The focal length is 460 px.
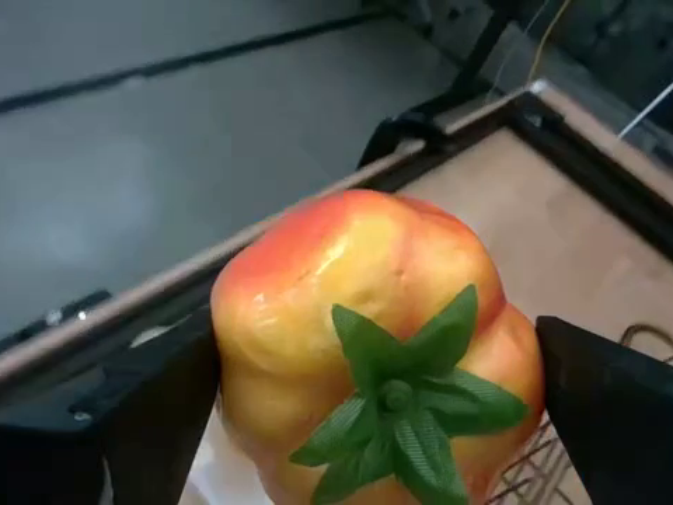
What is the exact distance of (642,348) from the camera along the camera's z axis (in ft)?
1.378

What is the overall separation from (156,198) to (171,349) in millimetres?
1420

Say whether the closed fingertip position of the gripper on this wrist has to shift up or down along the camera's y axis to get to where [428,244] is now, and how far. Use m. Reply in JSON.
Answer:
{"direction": "up", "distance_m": 0.022}

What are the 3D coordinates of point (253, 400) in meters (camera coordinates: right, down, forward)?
(-0.016, 0.029, 0.087)

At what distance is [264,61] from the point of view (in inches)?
78.07

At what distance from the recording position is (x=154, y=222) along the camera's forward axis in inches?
52.54

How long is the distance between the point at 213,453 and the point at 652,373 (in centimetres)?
23.4

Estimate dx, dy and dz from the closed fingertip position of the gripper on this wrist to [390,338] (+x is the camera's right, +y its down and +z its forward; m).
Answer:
(0.002, -0.005, -0.027)

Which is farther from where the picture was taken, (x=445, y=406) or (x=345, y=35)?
(x=345, y=35)

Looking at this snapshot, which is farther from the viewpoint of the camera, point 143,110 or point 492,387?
point 143,110

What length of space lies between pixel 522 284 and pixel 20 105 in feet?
5.442

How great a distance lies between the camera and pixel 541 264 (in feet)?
1.469

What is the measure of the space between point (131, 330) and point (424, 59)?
249.5cm

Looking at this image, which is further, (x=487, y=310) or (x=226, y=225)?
(x=226, y=225)

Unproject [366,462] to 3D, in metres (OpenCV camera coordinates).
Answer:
(0.006, 0.039, 0.084)

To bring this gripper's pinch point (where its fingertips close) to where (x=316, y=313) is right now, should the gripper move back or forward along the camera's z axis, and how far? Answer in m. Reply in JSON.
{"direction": "back", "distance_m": 0.027}

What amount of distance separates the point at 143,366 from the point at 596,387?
7.6 cm

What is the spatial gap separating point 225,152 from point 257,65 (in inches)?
23.03

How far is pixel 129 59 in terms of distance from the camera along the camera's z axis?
172.4 centimetres

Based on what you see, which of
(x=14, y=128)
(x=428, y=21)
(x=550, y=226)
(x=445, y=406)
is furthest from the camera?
(x=428, y=21)

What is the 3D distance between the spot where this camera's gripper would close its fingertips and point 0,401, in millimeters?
226

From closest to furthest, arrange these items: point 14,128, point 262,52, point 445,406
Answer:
point 445,406 → point 14,128 → point 262,52

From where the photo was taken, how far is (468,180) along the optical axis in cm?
49.3

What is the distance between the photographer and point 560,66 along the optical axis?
2107 millimetres

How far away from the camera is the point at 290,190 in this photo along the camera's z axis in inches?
61.85

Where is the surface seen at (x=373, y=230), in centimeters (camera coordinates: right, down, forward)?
(0.7, -0.4, 8.7)

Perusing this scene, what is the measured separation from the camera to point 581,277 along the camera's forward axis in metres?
0.456
